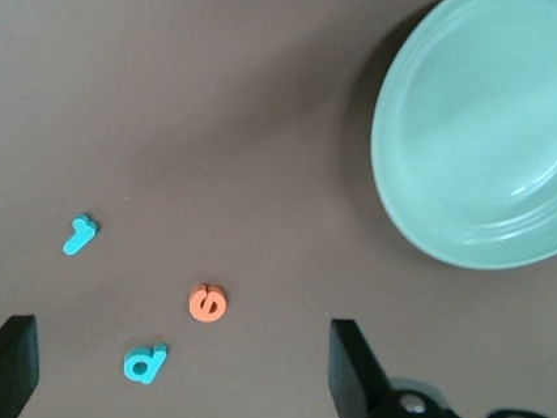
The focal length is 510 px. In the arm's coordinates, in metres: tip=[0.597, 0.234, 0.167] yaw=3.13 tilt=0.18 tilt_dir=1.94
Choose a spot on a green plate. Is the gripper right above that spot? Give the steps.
Green plate: pixel (504, 122)
Where the gripper would land: (184, 168)
Gap right in the image ≈ 0.206 m
Gap up in the image ≈ 0.026 m
Image right, in the arm's axes = (cos(yaw), sin(yaw)) = (cos(3.13), sin(3.13)) = (-1.000, 0.012)
Image up, in the arm's axes = (-sin(yaw), cos(yaw)) = (-0.012, -1.000)
Move = gap right × image right + gap up × image up = 0.206 × (-1.000, 0.012) + 0.026 × (-0.012, -1.000) = (-0.206, -0.024) m
New position = tip + move = (0.597, 0.234) + (-0.206, -0.024) = (0.391, 0.210) m
Distance to move = √((-0.206)² + (-0.024)²) = 0.207 m
Lined up (within 0.02 m)? 0.207 ≥ 0.02, so no
